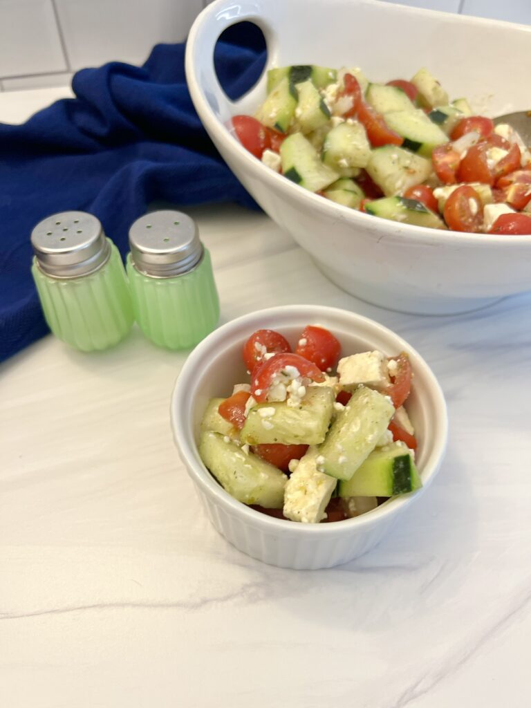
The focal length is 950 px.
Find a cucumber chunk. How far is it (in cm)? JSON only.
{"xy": [355, 433], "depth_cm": 30.4}
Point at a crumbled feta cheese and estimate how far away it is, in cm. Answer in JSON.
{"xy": [308, 491], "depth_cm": 30.5}
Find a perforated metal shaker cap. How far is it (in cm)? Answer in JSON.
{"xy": [70, 244], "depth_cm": 36.2}
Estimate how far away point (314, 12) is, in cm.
44.0
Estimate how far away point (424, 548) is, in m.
0.340
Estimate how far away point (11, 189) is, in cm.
46.4
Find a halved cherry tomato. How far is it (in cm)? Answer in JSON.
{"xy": [276, 368], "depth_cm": 32.1}
